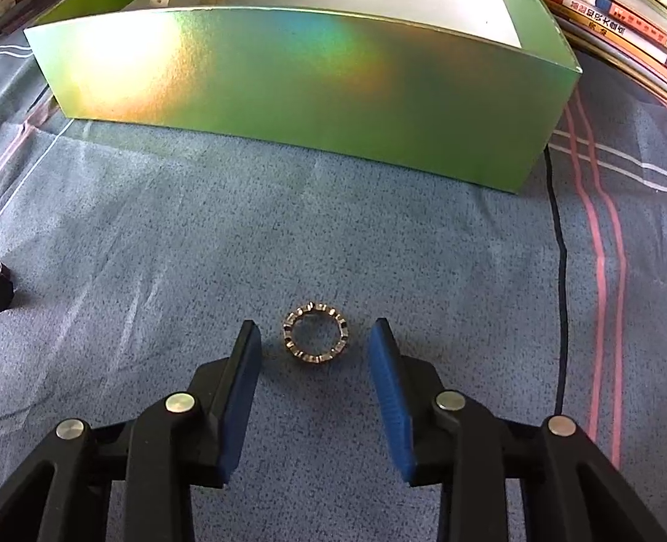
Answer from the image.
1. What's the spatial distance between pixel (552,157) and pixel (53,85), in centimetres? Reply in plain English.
Straight line: 29.9 centimeters.
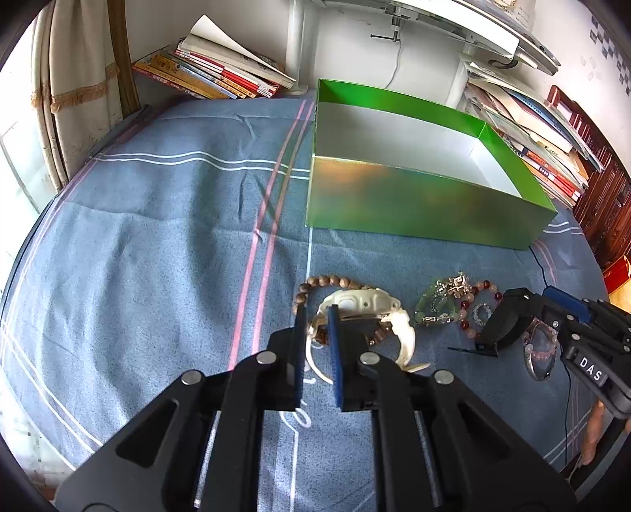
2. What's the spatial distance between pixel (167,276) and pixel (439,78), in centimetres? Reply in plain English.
Straight line: 63.0 centimeters.
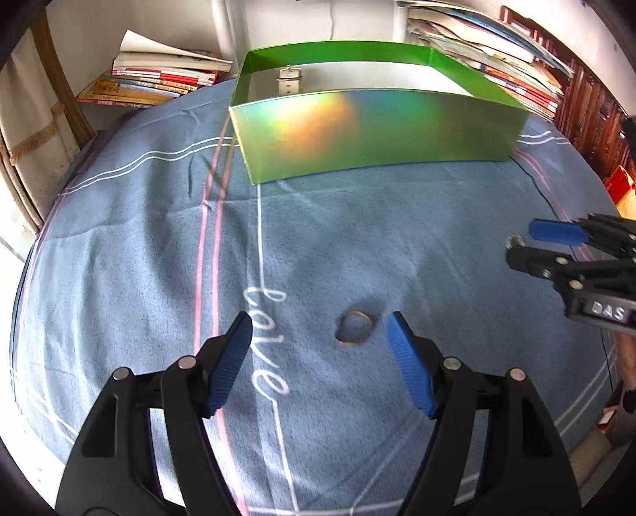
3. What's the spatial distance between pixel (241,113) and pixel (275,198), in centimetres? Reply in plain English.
Straight line: 7.1 centimeters.
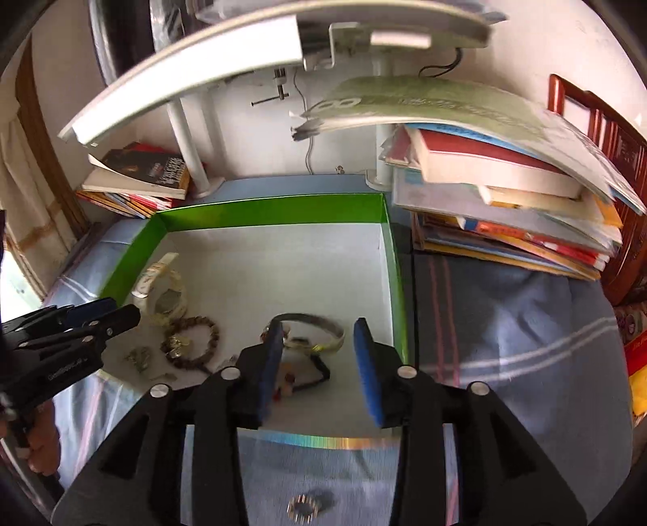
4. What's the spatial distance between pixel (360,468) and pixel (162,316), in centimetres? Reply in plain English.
Straight line: 23.2 centimeters.
